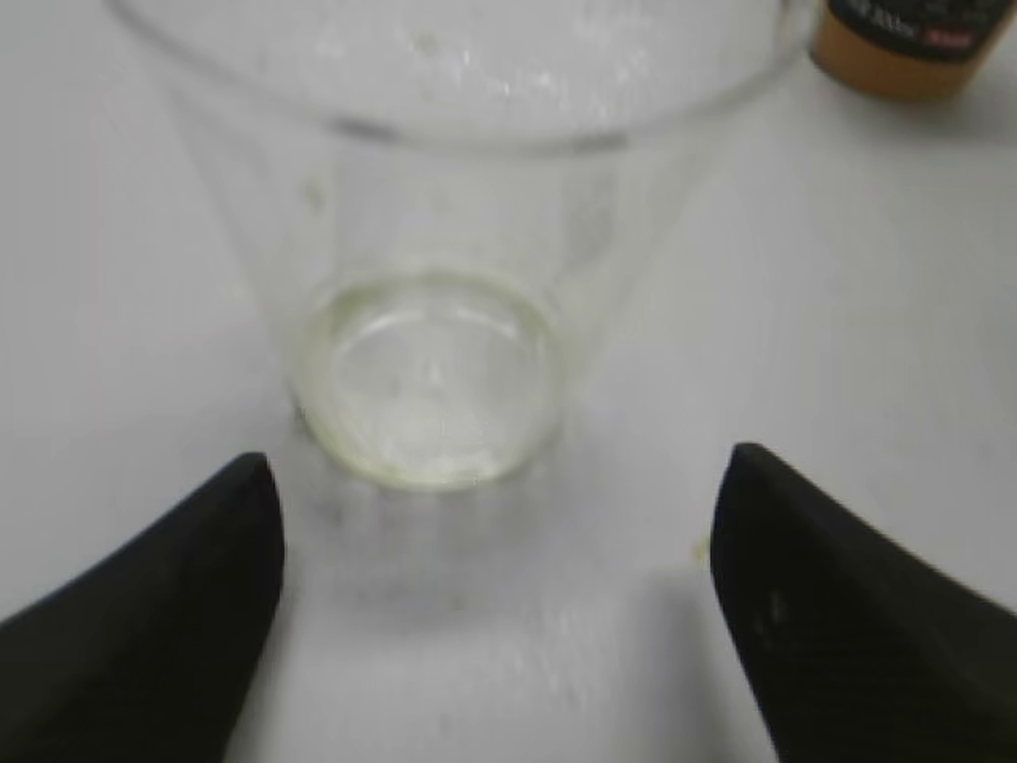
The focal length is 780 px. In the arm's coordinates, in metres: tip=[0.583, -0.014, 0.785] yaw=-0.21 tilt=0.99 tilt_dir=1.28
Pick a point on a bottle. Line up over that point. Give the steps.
Bottle: at (892, 48)
Going straight down, the gripper lands at: (490, 555)
Error right in the picture: about 0.114 m
Error up in the picture: about 0.146 m
Picture right, in the arm's axes = (cos(yaw), sin(yaw)) = (cos(-0.21), sin(-0.21)) = (0.978, -0.208)
Picture up, in the arm's axes = (-sin(yaw), cos(yaw)) = (0.208, 0.978)
Move = error right * picture right + error up * picture up = 0.114 * (0.978, -0.208) + 0.146 * (0.208, 0.978) = (0.142, 0.119) m
Goal = tip + move = (0.583, -0.014) + (0.142, 0.119) = (0.725, 0.105) m
Length of the move = sqrt(0.142^2 + 0.119^2) = 0.185 m
Lined up before moving (within 0.02 m)? 0.185 >= 0.02, so no
